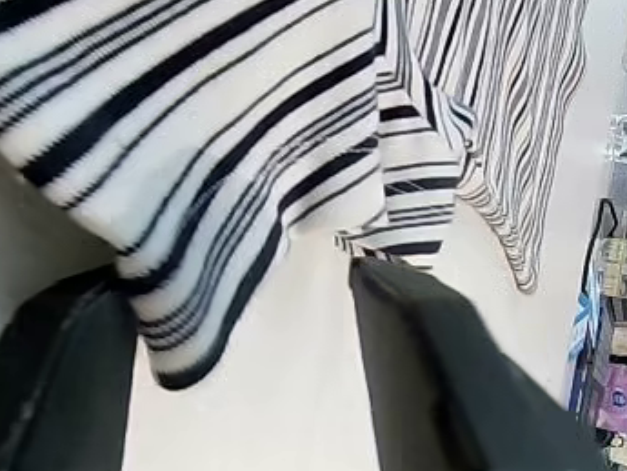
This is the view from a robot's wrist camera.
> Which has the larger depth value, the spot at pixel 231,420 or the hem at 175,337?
the spot at pixel 231,420
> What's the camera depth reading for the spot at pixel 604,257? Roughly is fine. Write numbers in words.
seventy-nine centimetres
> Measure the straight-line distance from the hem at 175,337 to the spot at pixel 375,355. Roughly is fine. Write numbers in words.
three centimetres
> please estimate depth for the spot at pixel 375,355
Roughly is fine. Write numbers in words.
eight centimetres
